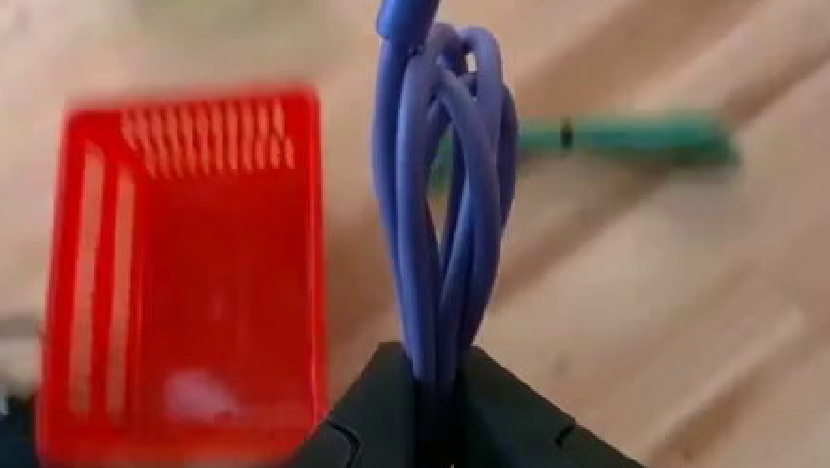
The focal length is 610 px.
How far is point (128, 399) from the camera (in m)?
0.288
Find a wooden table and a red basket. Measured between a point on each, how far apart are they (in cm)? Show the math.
Wooden table: pixel (815, 267), depth ≈ 29.5 cm
Red basket: pixel (186, 277), depth ≈ 30.7 cm
Difference in the image plane ≈ 31.1 cm
Depth difference = 30.7 - 29.5 = 1.2 cm
Distance = sqrt(difference in the image plane^2 + depth difference^2) = sqrt(31.1^2 + 1.2^2) = 31.1 cm
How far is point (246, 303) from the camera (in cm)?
30.3
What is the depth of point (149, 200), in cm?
31.5
